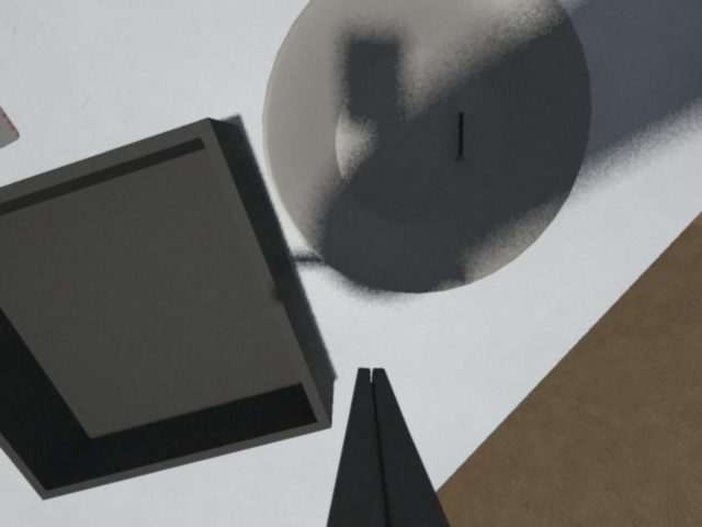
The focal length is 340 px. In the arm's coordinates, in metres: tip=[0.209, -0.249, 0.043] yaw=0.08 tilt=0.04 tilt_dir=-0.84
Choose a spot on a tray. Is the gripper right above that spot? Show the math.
Tray: pixel (149, 315)
Where the gripper would land: (360, 288)
Offset right in the picture ≈ -0.130 m
Offset up in the picture ≈ -0.020 m
Picture right, in the arm's axes = (cos(yaw), sin(yaw)) = (cos(0.08), sin(0.08)) = (0.997, 0.080)
Picture up, in the arm's axes = (-sin(yaw), cos(yaw)) = (-0.080, 0.997)
Move = offset right × picture right + offset up × picture up = -0.130 × (0.997, 0.080) + (-0.020) × (-0.080, 0.997) = (-0.128, -0.030) m
New position = tip + move = (0.209, -0.249) + (-0.128, -0.030) = (0.081, -0.279) m
Length of the move = √((-0.128)² + (-0.030)²) = 0.131 m
Lined up (within 0.02 m)? 0.131 ≥ 0.02, so no
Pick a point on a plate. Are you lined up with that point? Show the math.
Plate: pixel (398, 134)
Where the gripper would land: (360, 288)
Offset right in the picture ≈ 0.016 m
Offset up in the picture ≈ 0.090 m
Picture right, in the arm's axes = (cos(yaw), sin(yaw)) = (cos(0.08), sin(0.08)) = (0.997, 0.080)
Picture up, in the arm's axes = (-sin(yaw), cos(yaw)) = (-0.080, 0.997)
Move = offset right × picture right + offset up × picture up = 0.016 × (0.997, 0.080) + 0.090 × (-0.080, 0.997) = (0.009, 0.091) m
New position = tip + move = (0.209, -0.249) + (0.009, 0.091) = (0.218, -0.158) m
Length of the move = √(0.009² + 0.091²) = 0.091 m
Lined up (within 0.02 m)? 0.091 ≥ 0.02, so no
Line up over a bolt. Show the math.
Bolt: pixel (460, 143)
Where the gripper would land: (360, 288)
Offset right in the picture ≈ 0.048 m
Offset up in the picture ≈ 0.086 m
Picture right, in the arm's axes = (cos(yaw), sin(yaw)) = (cos(0.08), sin(0.08)) = (0.997, 0.080)
Picture up, in the arm's axes = (-sin(yaw), cos(yaw)) = (-0.080, 0.997)
Move = offset right × picture right + offset up × picture up = 0.048 × (0.997, 0.080) + 0.086 × (-0.080, 0.997) = (0.041, 0.090) m
New position = tip + move = (0.209, -0.249) + (0.041, 0.090) = (0.250, -0.159) m
Length of the move = √(0.041² + 0.090²) = 0.099 m
Lined up to begin with (within 0.02 m)? 0.099 ≥ 0.02, so no
